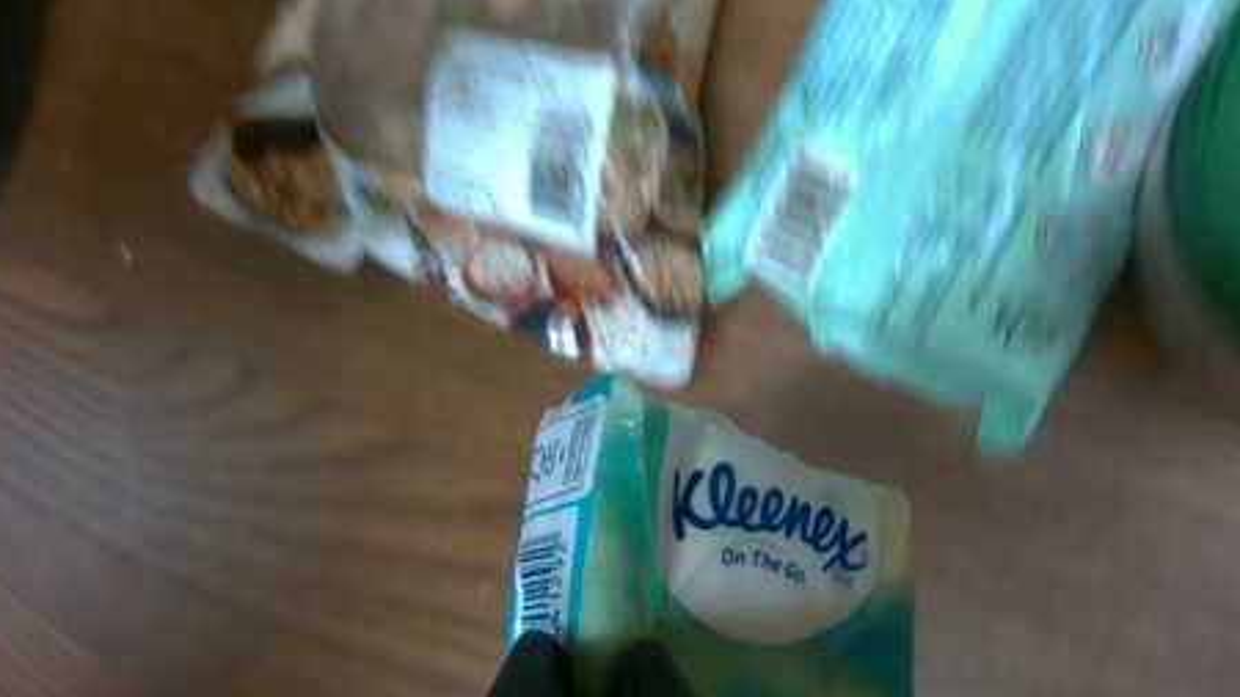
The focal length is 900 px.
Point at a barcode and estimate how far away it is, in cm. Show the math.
Pixel: (814, 194)
Opposite edges: (774, 283), (824, 170)
Apparent size = sqrt((824 - 774)^2 + (283 - 170)^2) = 124 px
Real size: about 2.5 cm
Depth = focal length * real size / apparent size = 900 * 2.5 / 124 = 18.1 cm
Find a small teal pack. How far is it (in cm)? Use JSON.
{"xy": [712, 549], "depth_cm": 9.9}
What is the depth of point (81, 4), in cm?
32.1
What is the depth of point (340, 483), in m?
0.267
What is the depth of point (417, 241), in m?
0.226
